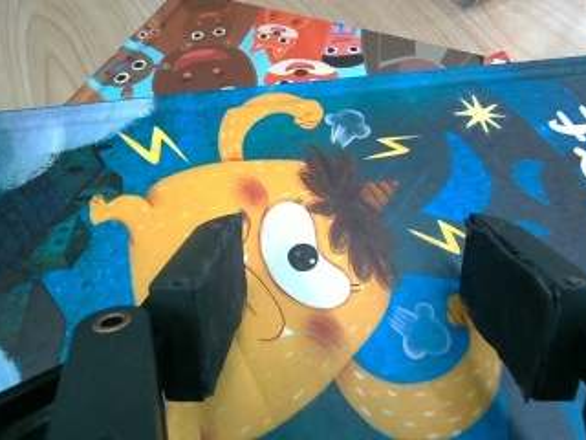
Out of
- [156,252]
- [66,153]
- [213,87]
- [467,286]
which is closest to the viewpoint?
[467,286]

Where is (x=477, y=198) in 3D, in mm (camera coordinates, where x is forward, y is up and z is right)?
(118, 6, 56)

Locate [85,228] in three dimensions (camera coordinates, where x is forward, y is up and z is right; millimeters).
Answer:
(122, -2, -61)

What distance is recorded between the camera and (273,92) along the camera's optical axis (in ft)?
0.49

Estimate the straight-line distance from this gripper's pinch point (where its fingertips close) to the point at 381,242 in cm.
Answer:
0.9

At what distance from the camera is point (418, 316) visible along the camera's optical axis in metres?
0.10

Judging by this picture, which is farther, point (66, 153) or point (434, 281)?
point (66, 153)

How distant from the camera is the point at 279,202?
12.2 cm

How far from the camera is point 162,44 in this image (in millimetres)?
179

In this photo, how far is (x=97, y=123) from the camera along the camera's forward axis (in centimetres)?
14.5

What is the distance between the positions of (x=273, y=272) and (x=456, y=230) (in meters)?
0.05

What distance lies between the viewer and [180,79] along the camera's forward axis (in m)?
0.17

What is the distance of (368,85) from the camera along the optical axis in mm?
147

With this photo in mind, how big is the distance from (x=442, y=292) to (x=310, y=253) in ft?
0.12

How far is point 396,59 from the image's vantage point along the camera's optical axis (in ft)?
0.54

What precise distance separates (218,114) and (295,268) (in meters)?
0.07

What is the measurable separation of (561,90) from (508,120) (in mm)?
28

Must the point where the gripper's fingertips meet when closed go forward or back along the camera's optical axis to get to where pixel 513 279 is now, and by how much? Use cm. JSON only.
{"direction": "back", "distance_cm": 4.2}

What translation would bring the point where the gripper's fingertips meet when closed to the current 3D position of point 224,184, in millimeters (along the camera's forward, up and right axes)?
(16, 18, -38)

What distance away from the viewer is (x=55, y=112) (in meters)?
0.15

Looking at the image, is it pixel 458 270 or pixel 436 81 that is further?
pixel 436 81

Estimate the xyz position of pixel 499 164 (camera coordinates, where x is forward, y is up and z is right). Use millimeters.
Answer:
(124, 18, 67)

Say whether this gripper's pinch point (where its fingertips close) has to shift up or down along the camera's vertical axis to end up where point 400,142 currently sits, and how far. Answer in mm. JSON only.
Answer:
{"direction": "up", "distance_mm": 33}

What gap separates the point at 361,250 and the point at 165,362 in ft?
0.21

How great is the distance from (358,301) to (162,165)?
7.7cm

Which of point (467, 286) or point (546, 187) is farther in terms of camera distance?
point (546, 187)

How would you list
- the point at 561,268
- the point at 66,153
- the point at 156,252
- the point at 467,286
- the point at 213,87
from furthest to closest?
the point at 213,87 > the point at 66,153 > the point at 156,252 > the point at 467,286 > the point at 561,268
